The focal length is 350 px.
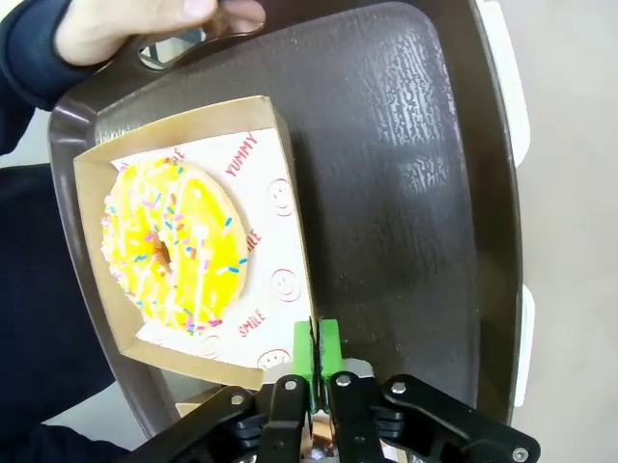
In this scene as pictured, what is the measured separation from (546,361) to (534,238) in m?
0.165

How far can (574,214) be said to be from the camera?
30.5 cm

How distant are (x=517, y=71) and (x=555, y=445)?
516mm

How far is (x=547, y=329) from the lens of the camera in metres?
0.340

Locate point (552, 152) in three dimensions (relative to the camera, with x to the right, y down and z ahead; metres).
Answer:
(0.260, -0.089, 0.300)

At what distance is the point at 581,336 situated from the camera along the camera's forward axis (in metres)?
0.326

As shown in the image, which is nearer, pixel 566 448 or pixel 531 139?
pixel 531 139

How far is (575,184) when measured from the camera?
11.74 inches

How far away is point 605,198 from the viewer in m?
0.287

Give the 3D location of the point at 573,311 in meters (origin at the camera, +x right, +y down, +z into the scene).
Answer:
(0.317, 0.089, 0.326)

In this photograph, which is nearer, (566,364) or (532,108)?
(532,108)

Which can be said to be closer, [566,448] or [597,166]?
[597,166]

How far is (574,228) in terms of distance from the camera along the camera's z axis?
309mm

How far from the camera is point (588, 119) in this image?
0.276 metres

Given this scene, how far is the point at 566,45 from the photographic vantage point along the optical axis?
0.864ft

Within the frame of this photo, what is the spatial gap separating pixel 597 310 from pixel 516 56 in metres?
0.311

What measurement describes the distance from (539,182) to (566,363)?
237mm

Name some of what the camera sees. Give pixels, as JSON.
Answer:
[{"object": "yellow sprinkled donut", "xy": [176, 246]}]
